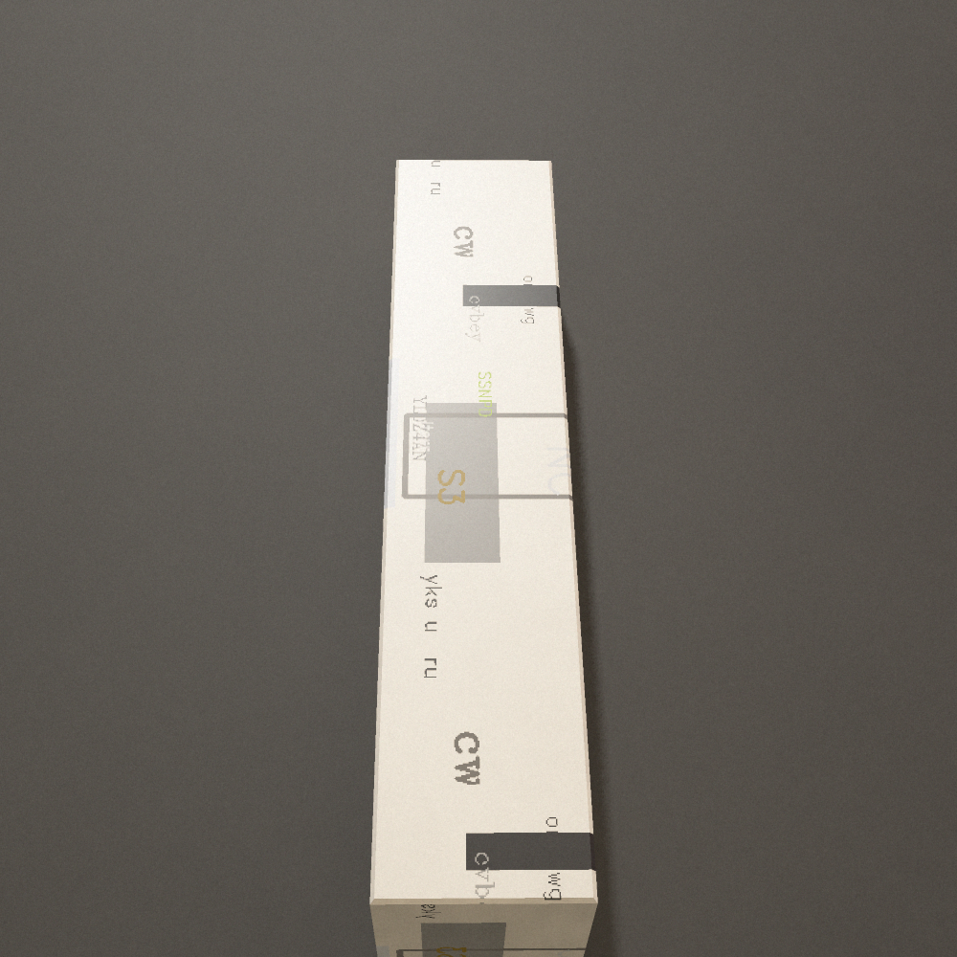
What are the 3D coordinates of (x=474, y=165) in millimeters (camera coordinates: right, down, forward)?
(-1, -82, 354)

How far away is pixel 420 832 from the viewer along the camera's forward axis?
249 mm

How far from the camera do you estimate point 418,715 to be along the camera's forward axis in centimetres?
26.3

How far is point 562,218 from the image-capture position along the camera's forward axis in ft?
1.31

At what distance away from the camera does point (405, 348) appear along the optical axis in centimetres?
31.7

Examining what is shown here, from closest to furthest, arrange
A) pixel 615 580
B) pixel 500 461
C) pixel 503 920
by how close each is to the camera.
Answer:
pixel 503 920 < pixel 500 461 < pixel 615 580

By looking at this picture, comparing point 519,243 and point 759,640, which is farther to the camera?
point 519,243

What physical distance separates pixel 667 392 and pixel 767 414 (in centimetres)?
2.7

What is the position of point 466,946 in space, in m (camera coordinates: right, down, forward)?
(-0.002, 0.091, 0.263)

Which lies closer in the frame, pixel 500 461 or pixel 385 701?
pixel 385 701

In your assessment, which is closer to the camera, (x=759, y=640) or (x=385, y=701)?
(x=385, y=701)

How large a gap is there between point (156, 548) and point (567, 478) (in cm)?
10.4

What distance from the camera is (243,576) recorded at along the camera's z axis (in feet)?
1.07

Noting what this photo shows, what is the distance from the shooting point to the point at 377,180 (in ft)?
1.33

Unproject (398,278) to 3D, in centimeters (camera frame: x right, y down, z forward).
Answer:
(-1.9, -4.9, 33.0)

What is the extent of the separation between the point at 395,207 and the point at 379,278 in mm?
40

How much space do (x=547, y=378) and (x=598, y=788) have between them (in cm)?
9.3

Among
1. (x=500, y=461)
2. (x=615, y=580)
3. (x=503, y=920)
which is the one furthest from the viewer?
(x=615, y=580)

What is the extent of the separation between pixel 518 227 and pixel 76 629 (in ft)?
0.48

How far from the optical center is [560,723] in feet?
0.86

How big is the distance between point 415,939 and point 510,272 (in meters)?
0.16

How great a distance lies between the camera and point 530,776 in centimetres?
25.6

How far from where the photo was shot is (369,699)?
1.007 feet
